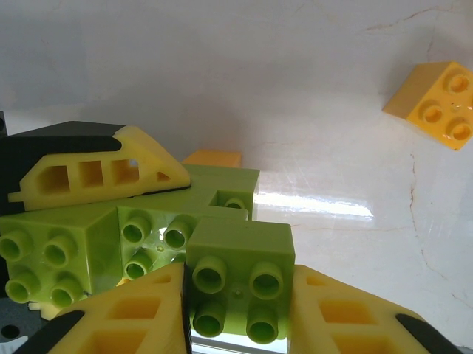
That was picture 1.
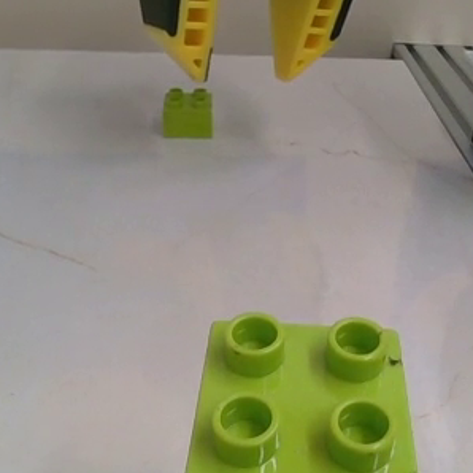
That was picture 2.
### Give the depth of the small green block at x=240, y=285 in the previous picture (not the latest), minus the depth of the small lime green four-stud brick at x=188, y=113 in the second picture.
-31.4 cm

